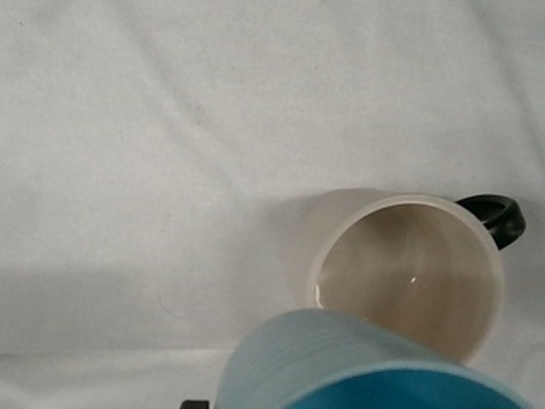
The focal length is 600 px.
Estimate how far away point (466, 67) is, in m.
0.351
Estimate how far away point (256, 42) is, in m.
0.337
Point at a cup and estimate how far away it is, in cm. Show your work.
Location: (409, 262)
Edge pixels: (305, 216), (504, 287)
Size in pixels = √((504 − 305)² + (287 − 216)²) = 211 px
Actual size ≈ 11.3 cm
Distance = focal length × actual size ÷ size in pixels = 600 × 11.3 ÷ 211 = 32.1 cm
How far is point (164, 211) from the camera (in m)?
0.344
